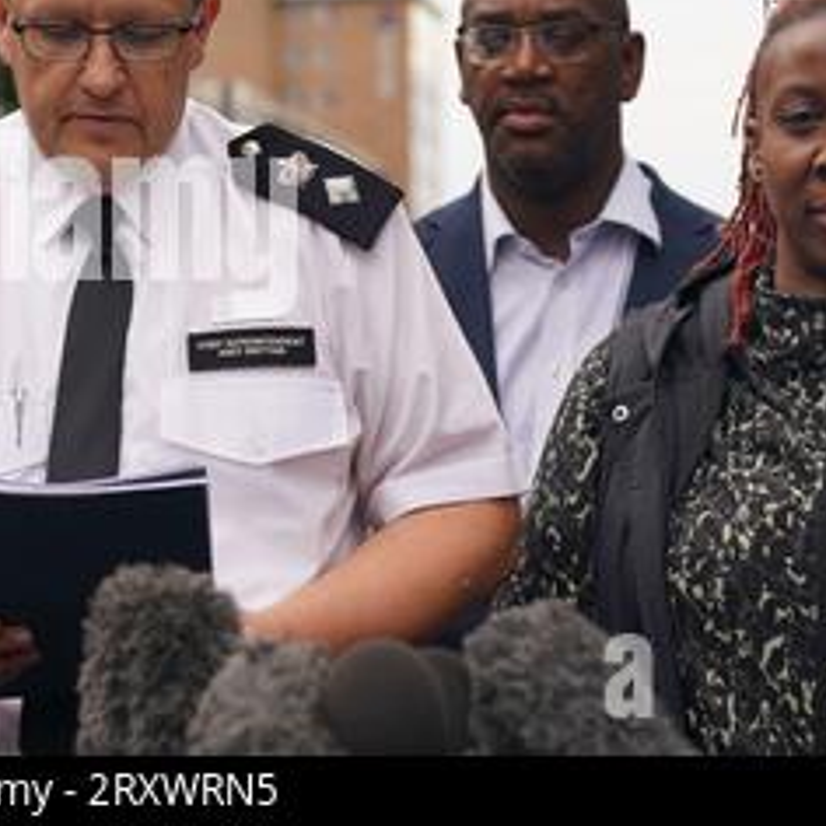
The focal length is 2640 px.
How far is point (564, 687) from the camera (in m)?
1.885
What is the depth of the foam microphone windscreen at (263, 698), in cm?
183.1
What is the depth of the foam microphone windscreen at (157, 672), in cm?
200.5
